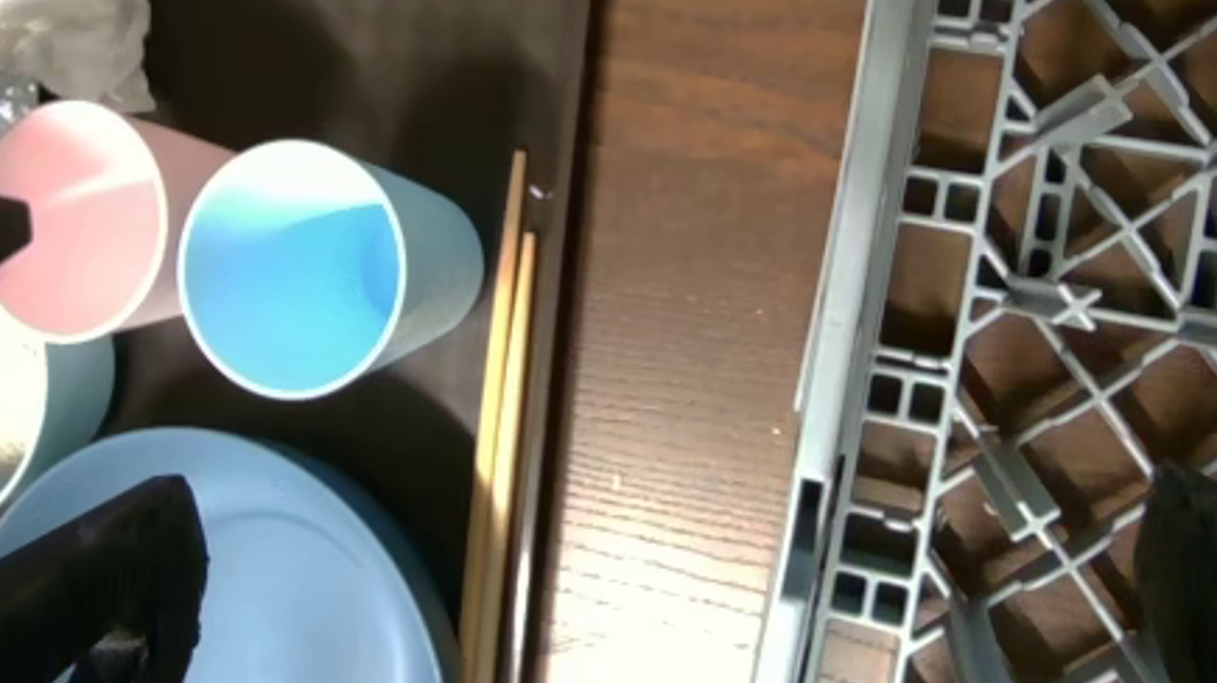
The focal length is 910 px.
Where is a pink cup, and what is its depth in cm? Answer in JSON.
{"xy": [104, 169], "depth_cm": 29.4}
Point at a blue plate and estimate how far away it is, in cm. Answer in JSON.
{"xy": [328, 650], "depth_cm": 35.0}
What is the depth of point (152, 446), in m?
0.33
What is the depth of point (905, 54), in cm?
22.6
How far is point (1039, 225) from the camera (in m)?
0.30
